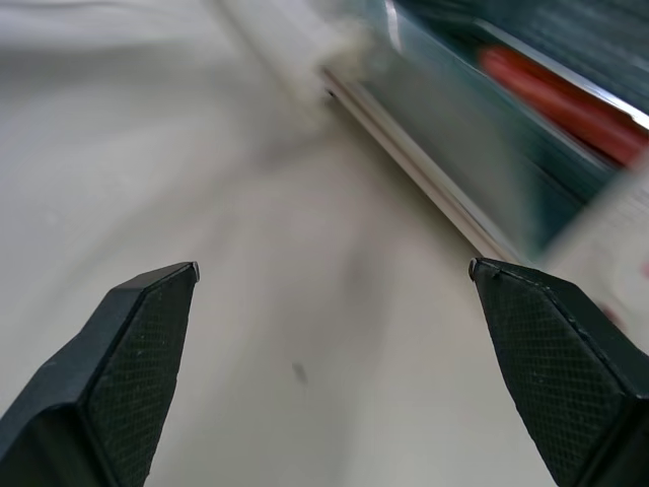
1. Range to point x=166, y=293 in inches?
about 3.2in
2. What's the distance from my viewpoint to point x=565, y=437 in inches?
about 2.6in
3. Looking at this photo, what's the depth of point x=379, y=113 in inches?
about 10.5in
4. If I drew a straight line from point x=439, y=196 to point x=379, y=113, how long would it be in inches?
about 2.8in
